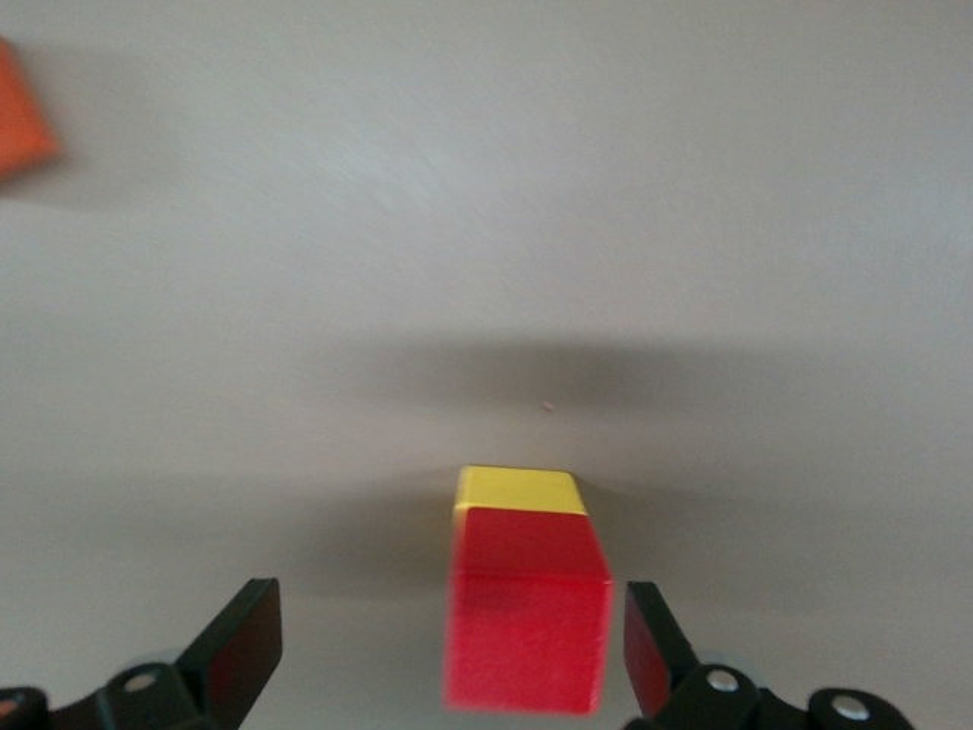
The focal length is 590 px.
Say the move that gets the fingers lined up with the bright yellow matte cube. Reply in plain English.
The move is 1.3 cm right and 0.5 cm up.
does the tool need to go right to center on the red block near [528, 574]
yes
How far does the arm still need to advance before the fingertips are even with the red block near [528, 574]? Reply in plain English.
1.6 cm in the pointing direction.
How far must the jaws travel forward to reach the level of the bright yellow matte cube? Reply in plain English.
Approximately 8.7 cm.
